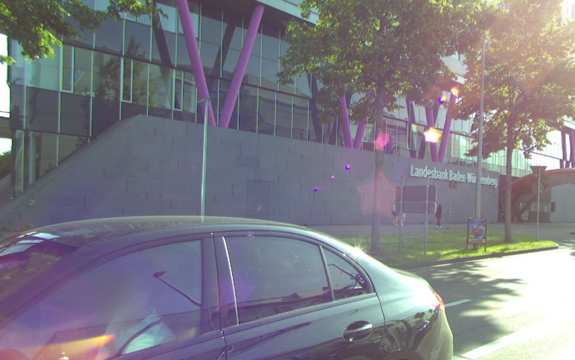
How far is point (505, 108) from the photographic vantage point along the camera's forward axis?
21.1 m

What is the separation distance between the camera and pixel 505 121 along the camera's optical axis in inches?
907

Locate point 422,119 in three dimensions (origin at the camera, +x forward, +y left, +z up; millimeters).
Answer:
(37299, -11089, 4742)

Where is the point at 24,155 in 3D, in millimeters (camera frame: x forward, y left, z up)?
(22552, 13425, 1174)

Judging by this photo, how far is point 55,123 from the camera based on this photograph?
19846 mm

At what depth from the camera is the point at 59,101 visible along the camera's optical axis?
19.9 m

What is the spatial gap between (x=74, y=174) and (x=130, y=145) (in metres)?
2.68

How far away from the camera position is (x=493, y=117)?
22.9 meters

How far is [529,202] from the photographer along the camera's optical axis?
4999cm

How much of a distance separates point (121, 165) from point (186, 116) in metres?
5.59

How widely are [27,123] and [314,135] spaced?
1677 centimetres

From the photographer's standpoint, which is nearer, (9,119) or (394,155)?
(9,119)

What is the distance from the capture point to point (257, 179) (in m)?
24.2

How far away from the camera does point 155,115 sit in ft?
74.5

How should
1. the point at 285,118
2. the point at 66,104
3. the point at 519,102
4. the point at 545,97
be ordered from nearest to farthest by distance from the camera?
the point at 545,97 < the point at 519,102 < the point at 66,104 < the point at 285,118

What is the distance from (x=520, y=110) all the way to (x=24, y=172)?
23431mm

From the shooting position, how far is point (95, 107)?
20941 millimetres

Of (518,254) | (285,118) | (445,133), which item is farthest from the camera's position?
(445,133)

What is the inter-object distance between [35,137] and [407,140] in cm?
2619

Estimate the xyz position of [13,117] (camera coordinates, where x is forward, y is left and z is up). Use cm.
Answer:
(1884, 1162, 253)

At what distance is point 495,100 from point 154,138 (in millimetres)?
15504

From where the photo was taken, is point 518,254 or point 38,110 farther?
point 38,110

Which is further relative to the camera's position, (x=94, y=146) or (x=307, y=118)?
(x=307, y=118)
